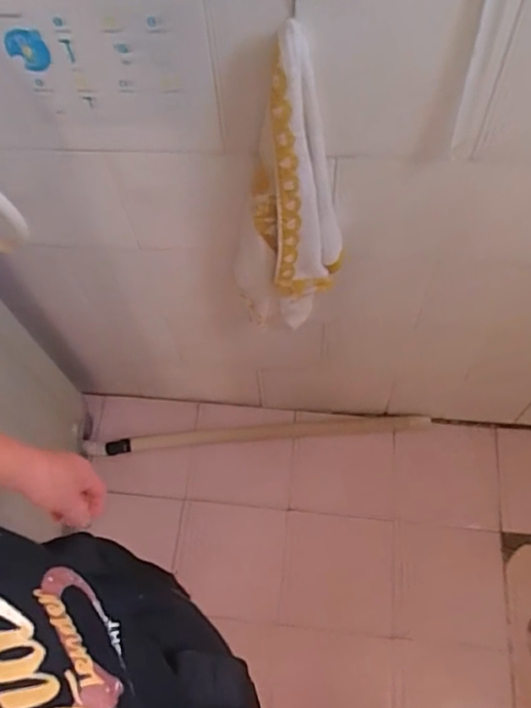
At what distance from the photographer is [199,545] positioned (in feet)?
4.227

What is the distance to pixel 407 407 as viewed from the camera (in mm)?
1353

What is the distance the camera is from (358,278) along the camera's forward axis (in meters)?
0.896

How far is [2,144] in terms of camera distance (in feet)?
2.485

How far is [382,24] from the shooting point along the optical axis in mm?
581

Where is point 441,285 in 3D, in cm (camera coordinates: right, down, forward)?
(27.7, -10.8, 90.5)

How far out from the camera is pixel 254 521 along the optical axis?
1308mm

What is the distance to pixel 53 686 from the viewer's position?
221mm

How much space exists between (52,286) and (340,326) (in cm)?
54.3

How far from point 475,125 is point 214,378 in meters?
0.830

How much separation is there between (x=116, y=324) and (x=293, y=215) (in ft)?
1.896

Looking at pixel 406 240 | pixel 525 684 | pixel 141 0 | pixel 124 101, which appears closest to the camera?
pixel 141 0

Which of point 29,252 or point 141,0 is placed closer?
point 141,0

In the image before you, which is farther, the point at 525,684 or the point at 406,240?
the point at 525,684

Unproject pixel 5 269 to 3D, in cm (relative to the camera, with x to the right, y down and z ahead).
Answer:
(-47.2, -15.4, 103.8)

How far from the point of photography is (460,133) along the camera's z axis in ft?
2.166

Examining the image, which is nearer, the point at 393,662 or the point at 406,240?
the point at 406,240

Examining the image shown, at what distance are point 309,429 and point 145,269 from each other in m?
0.601

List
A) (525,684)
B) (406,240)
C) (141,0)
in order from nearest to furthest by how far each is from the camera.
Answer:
(141,0), (406,240), (525,684)

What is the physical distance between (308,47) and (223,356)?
0.727 m

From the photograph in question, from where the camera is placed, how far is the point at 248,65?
0.628 m

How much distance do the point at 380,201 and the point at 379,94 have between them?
14.2 centimetres

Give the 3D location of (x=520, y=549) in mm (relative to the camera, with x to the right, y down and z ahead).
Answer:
(567, 436, 1284)
